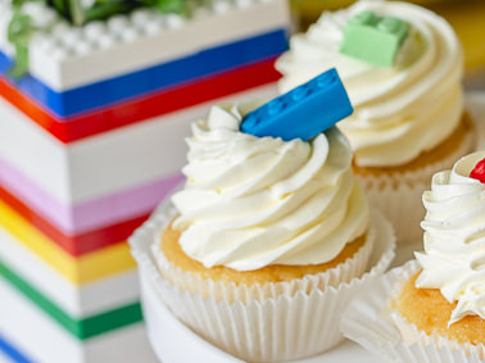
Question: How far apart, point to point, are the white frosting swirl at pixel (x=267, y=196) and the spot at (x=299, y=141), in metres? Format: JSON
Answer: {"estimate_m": 0.019}

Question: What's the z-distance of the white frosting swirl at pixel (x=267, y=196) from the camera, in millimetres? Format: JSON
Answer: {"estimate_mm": 734}

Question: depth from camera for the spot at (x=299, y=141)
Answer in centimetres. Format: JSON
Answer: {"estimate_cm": 74.2}

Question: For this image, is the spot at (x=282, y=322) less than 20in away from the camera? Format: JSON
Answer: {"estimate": false}

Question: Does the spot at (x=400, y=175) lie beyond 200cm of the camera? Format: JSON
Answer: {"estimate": false}

